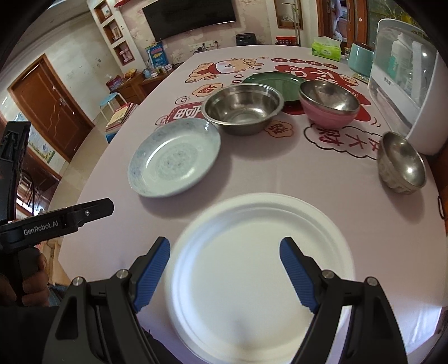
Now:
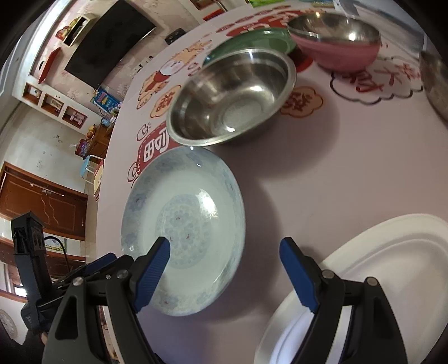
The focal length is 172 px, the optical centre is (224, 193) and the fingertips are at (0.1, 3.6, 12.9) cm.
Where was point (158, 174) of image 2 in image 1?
[181, 127]
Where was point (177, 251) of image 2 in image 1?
[167, 169]
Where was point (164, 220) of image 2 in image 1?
[170, 152]
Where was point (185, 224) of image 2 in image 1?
[181, 158]
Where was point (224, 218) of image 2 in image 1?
[203, 162]
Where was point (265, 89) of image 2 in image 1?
[263, 113]
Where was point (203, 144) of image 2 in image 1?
[215, 121]
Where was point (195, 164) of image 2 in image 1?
[205, 131]
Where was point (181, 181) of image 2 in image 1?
[192, 137]
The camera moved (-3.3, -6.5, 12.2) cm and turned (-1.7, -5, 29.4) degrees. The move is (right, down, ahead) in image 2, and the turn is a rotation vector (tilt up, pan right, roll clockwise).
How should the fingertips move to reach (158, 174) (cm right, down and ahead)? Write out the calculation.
Same point in image 1: (181, 127)
Lens distortion: too large to triangulate
Depth ≈ 20.6 cm
Right of the camera ≈ -8.4 cm
Down from the camera ≈ -2.4 cm
Offset = (right, down, depth) - fingertips = (-8.4, -2.4, 20.6) - (0.1, 3.6, 12.9) = (-8.5, -6.0, 7.7) cm
Would closing now pinch that exact spot? no
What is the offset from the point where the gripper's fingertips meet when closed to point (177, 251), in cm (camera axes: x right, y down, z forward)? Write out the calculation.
Same point in image 1: (167, 169)
Lens distortion: small
Corrected for the turn = (167, 169) rotated by (1.7, 5, -29.4) degrees = (177, 191)
Shift in y = 191 - 251 = -60 px
Pixels from centre = 191 - 193 = -2 px
Depth = (focal length * move down - pixels from centre * move ahead) / shift = (172 * (-6.5) - (-2) * 12.2) / (-60) = (-1118 - (-24.4)) / (-60) = -1093.6 / (-60) = 18.2 cm
Right of the camera ≈ -5.5 cm
Down from the camera ≈ 6.6 cm
Offset = (right, down, depth) - fingertips = (-5.5, 6.6, 18.2) - (0.1, 3.6, 12.9) = (-5.6, 3.0, 5.3) cm
Would closing now pinch that exact spot? no
